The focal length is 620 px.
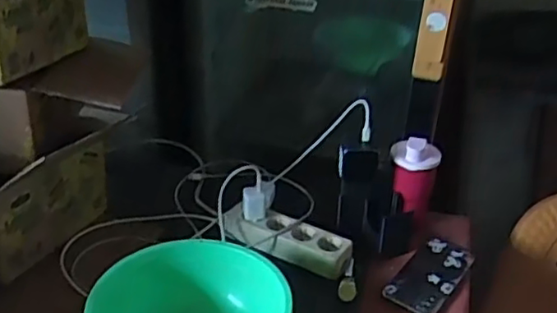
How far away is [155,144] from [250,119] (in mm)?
436

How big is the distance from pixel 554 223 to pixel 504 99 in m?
0.487

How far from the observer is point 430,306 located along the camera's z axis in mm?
845

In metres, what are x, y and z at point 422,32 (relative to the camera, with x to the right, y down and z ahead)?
(0.215, -0.185, 0.930)

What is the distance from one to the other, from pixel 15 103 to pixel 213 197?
358 mm

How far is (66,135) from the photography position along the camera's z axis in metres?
0.971

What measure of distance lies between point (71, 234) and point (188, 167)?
288 mm

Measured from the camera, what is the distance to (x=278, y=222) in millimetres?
950

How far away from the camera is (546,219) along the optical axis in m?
1.079

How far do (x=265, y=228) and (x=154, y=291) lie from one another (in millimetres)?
218

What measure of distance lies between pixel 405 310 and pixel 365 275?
106 millimetres

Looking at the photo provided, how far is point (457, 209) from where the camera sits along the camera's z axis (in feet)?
5.928

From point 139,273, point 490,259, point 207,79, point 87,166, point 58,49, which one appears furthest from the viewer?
point 207,79

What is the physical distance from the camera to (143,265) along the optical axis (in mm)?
778

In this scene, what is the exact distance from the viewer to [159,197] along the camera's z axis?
1.165 meters

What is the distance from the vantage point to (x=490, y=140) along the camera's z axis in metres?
1.591

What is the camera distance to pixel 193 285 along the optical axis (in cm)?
79.1

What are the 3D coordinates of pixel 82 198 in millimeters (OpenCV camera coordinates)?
(-295, 63, 940)

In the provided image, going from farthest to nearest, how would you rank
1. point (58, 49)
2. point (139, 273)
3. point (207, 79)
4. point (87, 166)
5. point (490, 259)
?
1. point (207, 79)
2. point (490, 259)
3. point (87, 166)
4. point (58, 49)
5. point (139, 273)

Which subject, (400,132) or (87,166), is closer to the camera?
(87,166)

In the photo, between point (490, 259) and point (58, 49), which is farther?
point (490, 259)

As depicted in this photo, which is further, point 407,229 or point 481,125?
point 481,125

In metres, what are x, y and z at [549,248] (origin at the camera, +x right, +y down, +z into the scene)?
(0.480, 0.163, 1.090)
